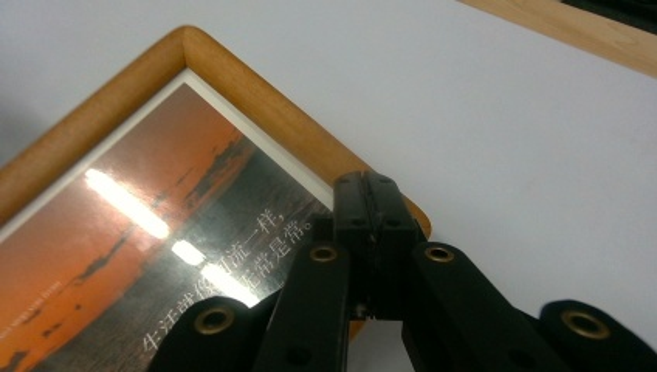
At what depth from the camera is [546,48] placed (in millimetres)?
229

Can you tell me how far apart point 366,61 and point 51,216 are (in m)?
0.19

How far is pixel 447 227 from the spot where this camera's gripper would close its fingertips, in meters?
0.07

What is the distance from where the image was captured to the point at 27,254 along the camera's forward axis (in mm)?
90

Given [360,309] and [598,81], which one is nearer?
[360,309]

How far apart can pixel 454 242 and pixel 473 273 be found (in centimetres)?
10.0

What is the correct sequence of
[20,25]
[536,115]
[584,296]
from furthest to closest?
[20,25] > [536,115] > [584,296]

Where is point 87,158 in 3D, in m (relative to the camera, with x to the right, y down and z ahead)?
(-0.070, -0.008, 0.097)

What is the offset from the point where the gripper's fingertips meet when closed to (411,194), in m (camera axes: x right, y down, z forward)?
(0.034, -0.002, 0.059)

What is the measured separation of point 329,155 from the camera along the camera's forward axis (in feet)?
0.32

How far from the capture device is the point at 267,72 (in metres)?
0.22

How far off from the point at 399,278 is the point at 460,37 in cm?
21.7

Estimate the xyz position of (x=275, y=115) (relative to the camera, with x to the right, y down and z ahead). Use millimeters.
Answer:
(-16, -21, 100)

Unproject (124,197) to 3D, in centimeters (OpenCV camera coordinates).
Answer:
(-5.7, 0.3, 9.4)

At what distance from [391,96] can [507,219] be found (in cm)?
9.6

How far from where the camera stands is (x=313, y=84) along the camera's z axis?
21.1cm

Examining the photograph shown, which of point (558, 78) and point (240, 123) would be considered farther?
point (558, 78)

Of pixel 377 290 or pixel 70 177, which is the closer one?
pixel 377 290

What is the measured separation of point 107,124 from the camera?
0.10m

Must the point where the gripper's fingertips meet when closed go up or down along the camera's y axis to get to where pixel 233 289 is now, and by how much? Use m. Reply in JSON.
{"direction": "down", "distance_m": 0.021}

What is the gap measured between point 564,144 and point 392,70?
0.356 ft

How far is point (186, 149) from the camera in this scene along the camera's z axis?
99 mm

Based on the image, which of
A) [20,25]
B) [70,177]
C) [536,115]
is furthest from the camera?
[20,25]

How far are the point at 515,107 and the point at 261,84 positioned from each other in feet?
0.55

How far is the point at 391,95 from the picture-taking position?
0.21 metres

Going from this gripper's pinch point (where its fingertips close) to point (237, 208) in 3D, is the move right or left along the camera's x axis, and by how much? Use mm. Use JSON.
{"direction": "left", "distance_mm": 34}

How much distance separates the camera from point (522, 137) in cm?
19.0
